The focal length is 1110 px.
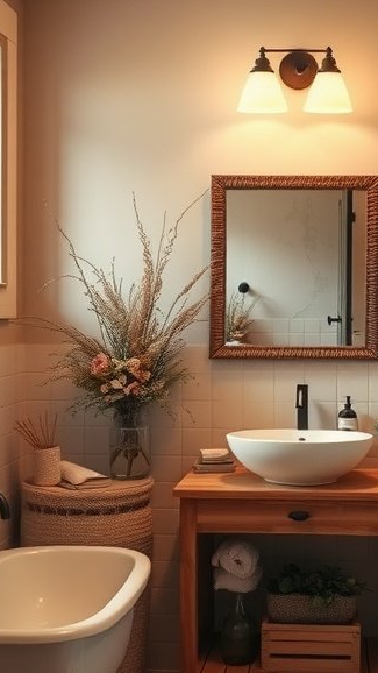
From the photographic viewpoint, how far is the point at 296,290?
4128 mm

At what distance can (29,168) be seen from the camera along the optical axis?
169 inches

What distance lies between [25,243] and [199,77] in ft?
2.99

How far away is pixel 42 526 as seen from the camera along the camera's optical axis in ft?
12.7

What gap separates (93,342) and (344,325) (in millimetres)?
937

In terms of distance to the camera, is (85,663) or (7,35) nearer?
(85,663)

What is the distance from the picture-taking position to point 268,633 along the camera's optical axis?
388 cm

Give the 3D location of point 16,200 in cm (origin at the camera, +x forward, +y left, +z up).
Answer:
(412, 63, 49)

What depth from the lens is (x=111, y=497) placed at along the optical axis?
382 centimetres

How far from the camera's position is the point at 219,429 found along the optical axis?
4237 millimetres

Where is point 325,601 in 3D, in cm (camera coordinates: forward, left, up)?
(386, -48, -93)

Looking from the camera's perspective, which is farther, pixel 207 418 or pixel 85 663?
pixel 207 418

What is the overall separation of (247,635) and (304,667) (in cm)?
23

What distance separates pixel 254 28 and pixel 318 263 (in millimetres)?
917

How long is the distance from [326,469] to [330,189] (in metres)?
1.09

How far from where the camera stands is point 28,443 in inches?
165

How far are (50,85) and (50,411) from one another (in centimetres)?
124

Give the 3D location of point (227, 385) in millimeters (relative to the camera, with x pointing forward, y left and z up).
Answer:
(4229, -146, -188)

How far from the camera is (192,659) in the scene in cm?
378

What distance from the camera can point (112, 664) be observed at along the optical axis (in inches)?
118
